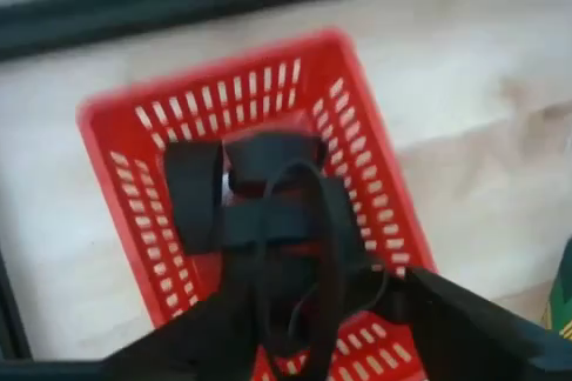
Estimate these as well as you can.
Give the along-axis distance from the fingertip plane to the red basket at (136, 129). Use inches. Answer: 2.8 in
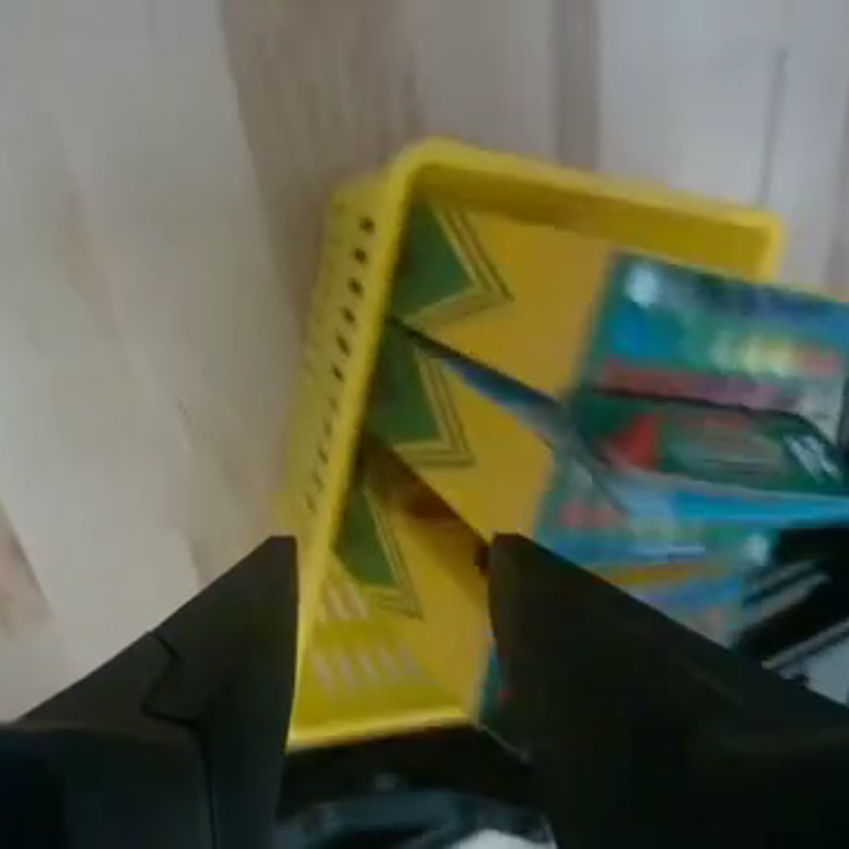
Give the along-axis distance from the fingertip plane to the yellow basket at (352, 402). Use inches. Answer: 2.4 in
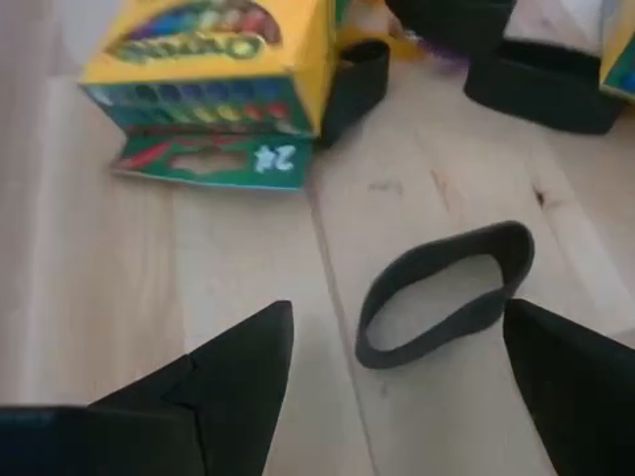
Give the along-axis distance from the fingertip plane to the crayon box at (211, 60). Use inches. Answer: 1.4 in
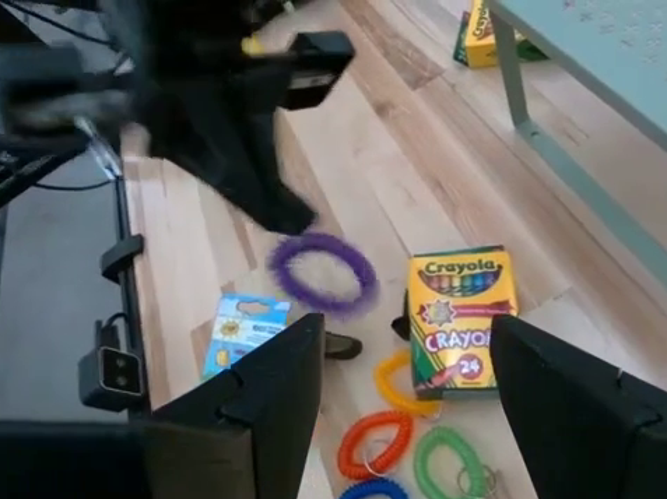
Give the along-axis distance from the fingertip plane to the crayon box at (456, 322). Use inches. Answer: 6.8 in
